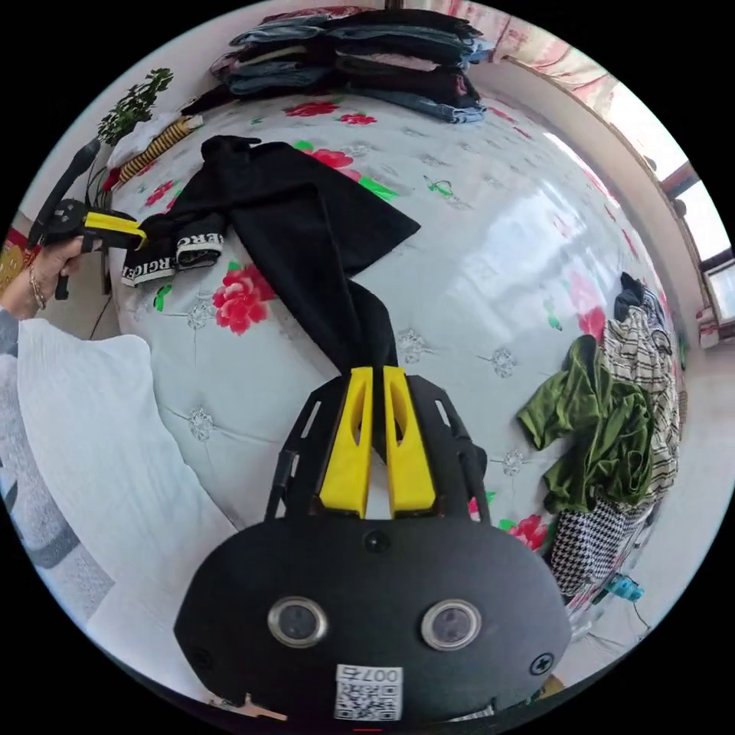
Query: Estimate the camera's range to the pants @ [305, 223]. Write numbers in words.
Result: Nine inches.
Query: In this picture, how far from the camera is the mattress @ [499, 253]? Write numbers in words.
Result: Ten inches.
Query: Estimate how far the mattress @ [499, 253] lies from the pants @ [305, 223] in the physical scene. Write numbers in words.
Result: Eleven inches.
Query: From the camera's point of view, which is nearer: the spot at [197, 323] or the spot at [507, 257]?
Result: The spot at [197, 323].
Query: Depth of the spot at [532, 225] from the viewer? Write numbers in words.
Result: Eleven inches.
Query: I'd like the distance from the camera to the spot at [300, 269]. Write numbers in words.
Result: Nine inches.
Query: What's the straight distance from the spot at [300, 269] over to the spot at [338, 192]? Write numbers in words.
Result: Six inches.
